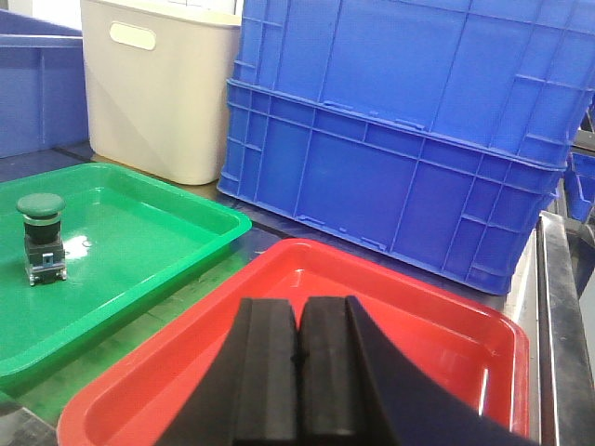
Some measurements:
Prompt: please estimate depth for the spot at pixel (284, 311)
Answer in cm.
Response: 10cm

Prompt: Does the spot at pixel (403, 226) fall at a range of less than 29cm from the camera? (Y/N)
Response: N

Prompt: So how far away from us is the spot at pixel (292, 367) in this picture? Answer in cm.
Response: 9cm

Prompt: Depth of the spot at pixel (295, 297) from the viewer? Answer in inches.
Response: 18in

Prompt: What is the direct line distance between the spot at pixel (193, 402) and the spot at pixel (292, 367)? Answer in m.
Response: 0.02m

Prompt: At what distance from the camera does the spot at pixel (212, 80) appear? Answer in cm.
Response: 61cm

